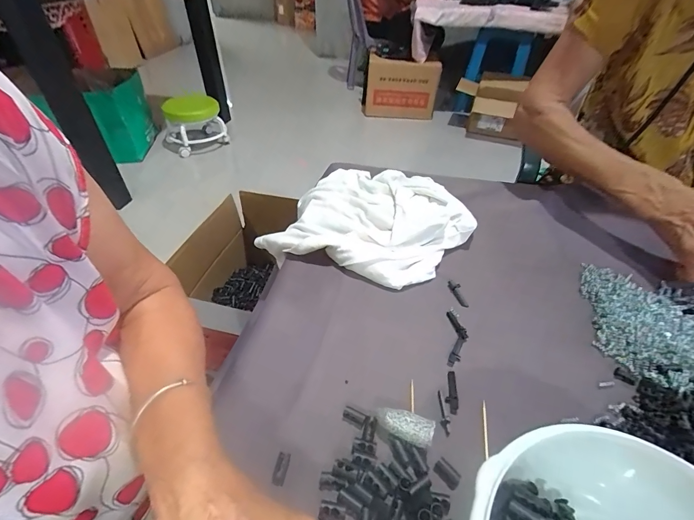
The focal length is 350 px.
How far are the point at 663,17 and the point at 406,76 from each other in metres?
1.575

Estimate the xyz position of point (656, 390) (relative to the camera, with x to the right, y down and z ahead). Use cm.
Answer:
(26.3, 11.1, 29.4)

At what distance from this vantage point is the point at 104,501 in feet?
0.742

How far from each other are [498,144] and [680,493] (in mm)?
1814

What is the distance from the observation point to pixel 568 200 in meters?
0.501

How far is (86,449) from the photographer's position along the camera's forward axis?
0.204m

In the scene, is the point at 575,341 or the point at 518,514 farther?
the point at 575,341

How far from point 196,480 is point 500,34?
1.962m

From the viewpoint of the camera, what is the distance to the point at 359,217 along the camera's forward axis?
0.445 metres

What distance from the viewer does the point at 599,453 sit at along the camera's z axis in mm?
214

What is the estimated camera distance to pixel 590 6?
41.2 centimetres

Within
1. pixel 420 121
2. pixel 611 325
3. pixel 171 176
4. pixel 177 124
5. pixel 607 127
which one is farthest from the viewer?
pixel 420 121

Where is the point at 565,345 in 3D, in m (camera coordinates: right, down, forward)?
(0.214, 0.084, 0.339)

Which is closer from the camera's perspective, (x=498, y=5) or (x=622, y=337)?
(x=622, y=337)

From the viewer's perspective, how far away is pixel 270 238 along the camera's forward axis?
44.6 centimetres

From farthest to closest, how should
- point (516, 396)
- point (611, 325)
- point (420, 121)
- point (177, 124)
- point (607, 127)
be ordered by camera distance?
point (420, 121) → point (177, 124) → point (607, 127) → point (611, 325) → point (516, 396)

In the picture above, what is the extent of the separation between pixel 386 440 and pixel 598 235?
15.88 inches

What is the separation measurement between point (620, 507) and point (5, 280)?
0.377 m

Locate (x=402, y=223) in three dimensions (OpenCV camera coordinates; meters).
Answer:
(0.067, -0.045, 0.422)

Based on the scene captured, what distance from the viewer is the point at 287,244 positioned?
432 mm

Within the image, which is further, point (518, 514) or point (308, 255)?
point (308, 255)

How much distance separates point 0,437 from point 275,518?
0.139 metres

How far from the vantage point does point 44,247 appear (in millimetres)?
191
